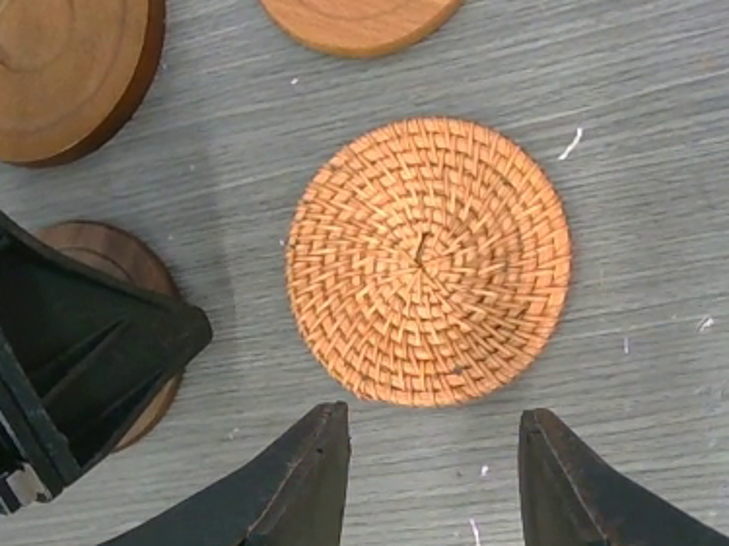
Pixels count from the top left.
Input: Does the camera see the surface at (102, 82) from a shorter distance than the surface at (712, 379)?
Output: No
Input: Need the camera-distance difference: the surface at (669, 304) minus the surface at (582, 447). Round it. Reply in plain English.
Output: Just about 0.12 meters.
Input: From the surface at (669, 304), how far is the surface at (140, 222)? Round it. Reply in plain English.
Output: Roughly 0.19 meters in a straight line.
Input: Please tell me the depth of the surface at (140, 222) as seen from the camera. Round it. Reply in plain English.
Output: 0.30 meters.
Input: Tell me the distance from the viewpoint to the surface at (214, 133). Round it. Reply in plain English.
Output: About 0.29 meters from the camera.
